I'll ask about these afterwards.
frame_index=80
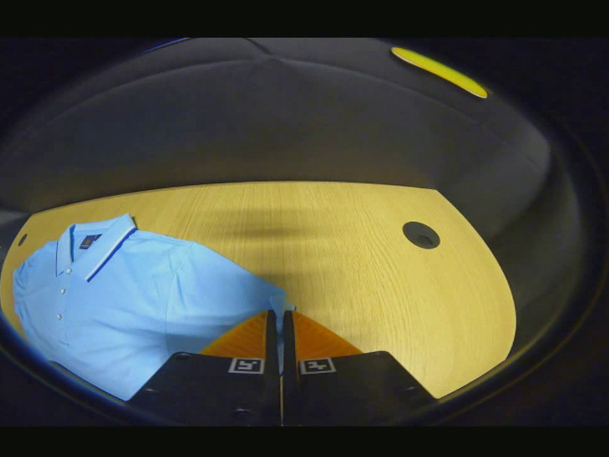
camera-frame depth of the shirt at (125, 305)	125 millimeters
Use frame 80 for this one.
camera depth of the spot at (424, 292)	191 millimeters
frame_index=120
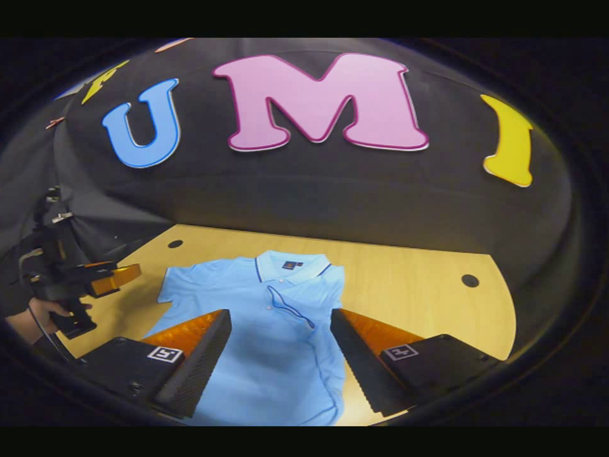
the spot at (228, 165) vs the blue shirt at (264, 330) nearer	the blue shirt at (264, 330)
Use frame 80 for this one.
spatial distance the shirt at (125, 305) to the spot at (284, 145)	292 millimeters
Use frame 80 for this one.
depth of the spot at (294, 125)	234 millimeters
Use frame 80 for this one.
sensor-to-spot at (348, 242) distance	229 millimeters
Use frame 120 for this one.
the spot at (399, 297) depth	382 millimeters
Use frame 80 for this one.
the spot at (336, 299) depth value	177 millimeters
